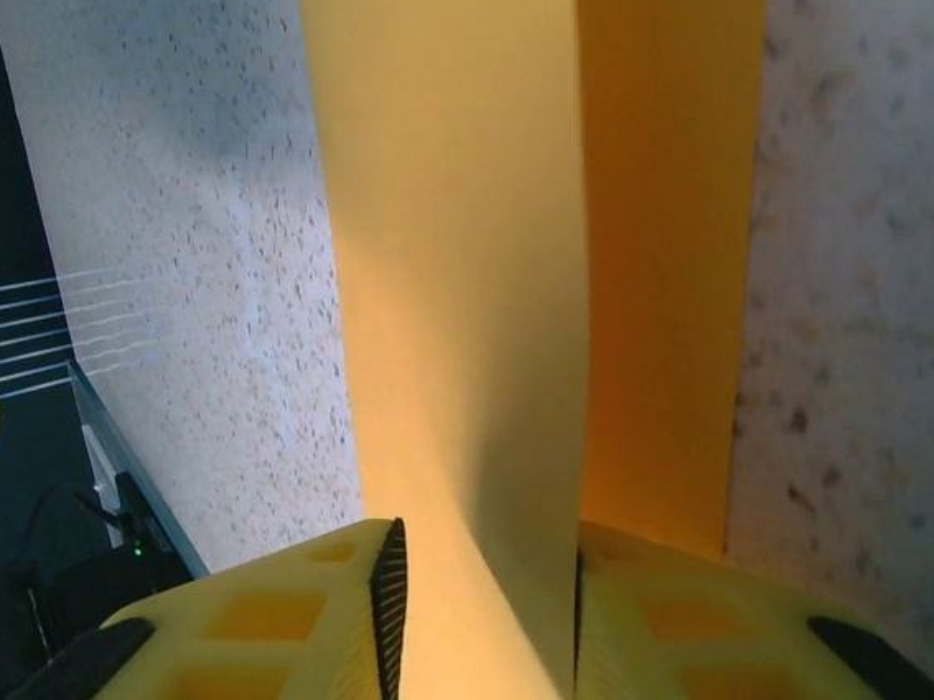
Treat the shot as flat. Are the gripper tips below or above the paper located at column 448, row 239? Below
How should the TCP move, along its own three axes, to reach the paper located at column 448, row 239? Left: 0.4cm, up: 3.3cm, forward: 4.0cm
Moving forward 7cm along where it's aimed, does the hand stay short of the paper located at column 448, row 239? No
